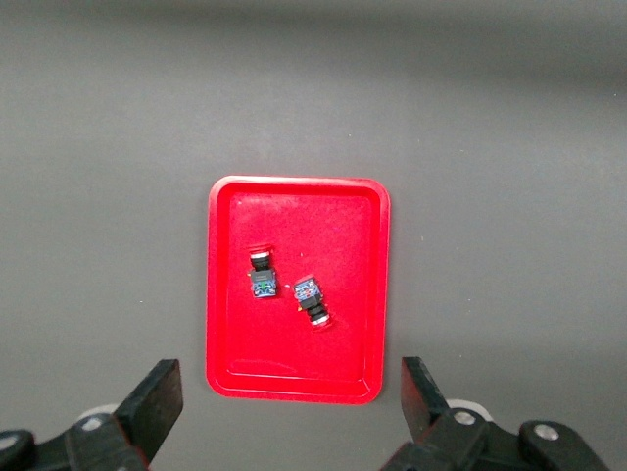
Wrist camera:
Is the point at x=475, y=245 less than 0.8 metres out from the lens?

yes

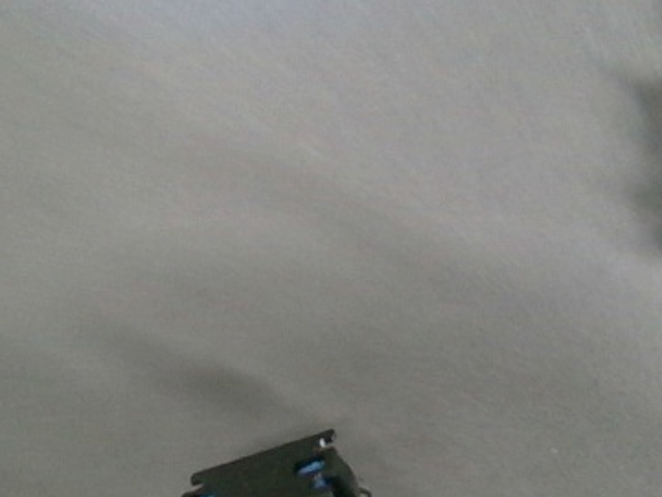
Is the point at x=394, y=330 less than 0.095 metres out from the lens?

no

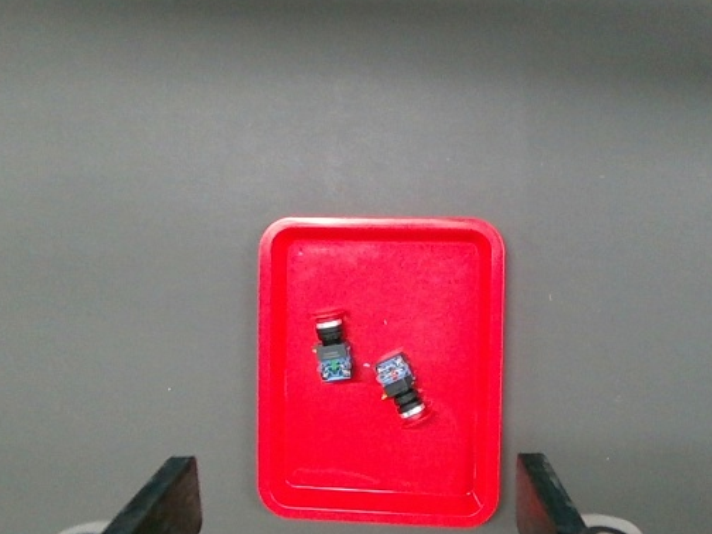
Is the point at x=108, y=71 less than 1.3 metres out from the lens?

yes

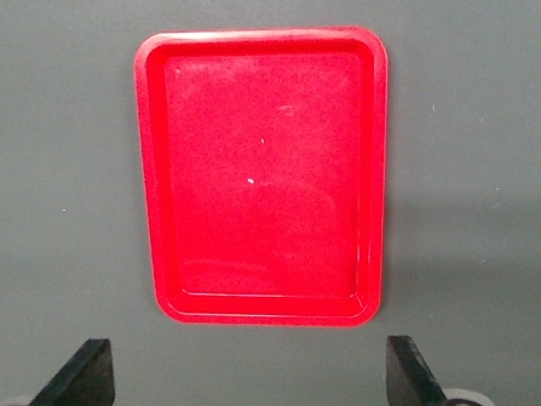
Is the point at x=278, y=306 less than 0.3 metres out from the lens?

no

